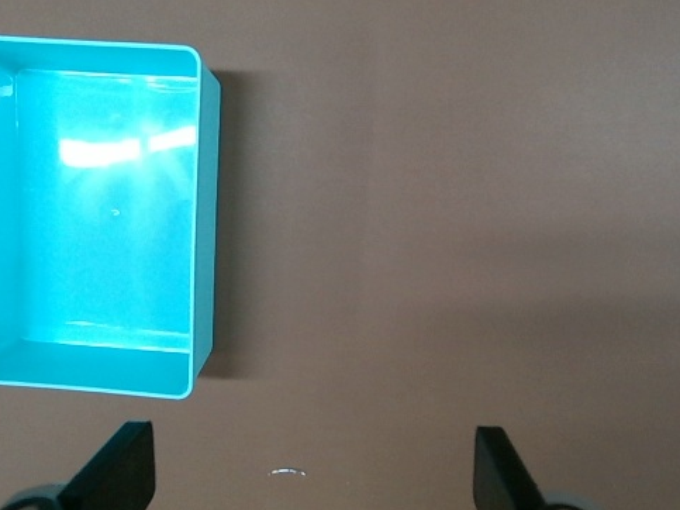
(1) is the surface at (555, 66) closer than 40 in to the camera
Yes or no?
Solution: Yes
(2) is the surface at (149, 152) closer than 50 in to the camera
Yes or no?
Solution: Yes
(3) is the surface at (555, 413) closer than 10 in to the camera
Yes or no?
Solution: No
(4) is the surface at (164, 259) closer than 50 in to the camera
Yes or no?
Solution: Yes
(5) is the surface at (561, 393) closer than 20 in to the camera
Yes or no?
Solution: No
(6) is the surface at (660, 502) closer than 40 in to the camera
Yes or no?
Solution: Yes
